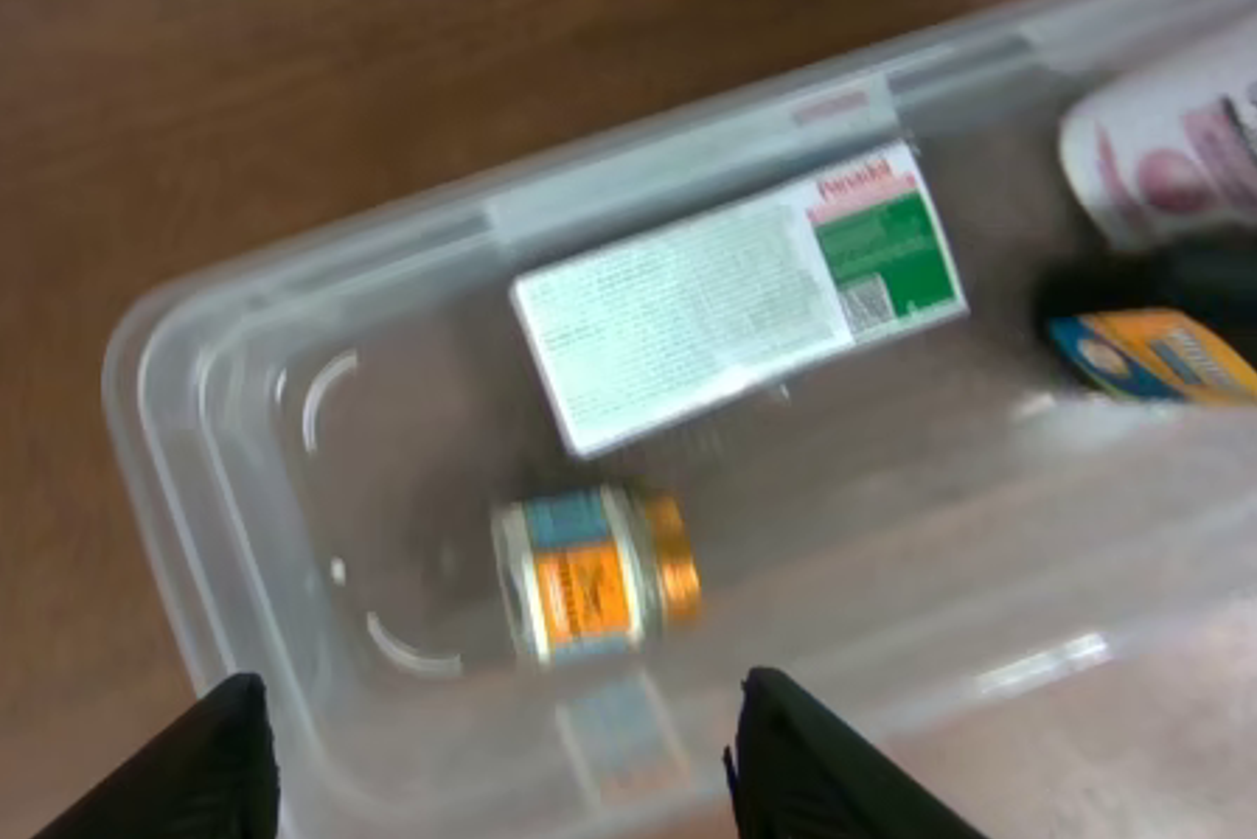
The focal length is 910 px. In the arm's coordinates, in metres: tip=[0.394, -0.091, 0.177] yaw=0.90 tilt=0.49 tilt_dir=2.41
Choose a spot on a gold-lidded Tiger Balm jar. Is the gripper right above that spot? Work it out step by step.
Gold-lidded Tiger Balm jar: at (596, 551)
Spot straight below the gripper: (487, 528)
Gap right in the picture: about 0.028 m
Gap up in the picture: about -0.002 m
Picture right, in the arm's axes = (cos(yaw), sin(yaw)) = (cos(0.90), sin(0.90)) = (0.622, 0.783)
Picture up, in the arm's axes = (-sin(yaw), cos(yaw)) = (-0.783, 0.622)
Move = gap right * picture right + gap up * picture up = 0.028 * (0.622, 0.783) + (-0.002) * (-0.783, 0.622) = (0.019, 0.021) m
Target = tip + move = (0.394, -0.091) + (0.019, 0.021) = (0.413, -0.070) m
Distance to move = sqrt(0.019^2 + 0.021^2) = 0.028 m
Lined up (within 0.02 m)? 0.028 >= 0.02, so no
